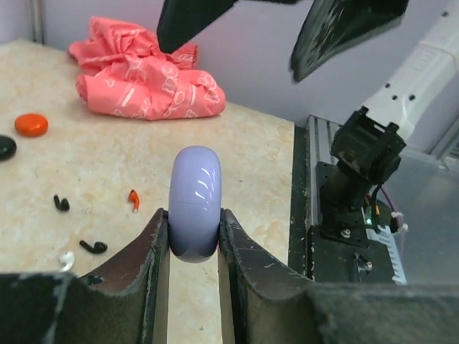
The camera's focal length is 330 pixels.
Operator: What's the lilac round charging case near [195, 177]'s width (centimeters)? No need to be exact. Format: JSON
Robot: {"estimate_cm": 2}
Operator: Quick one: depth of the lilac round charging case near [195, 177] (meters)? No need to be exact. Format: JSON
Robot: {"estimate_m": 0.12}
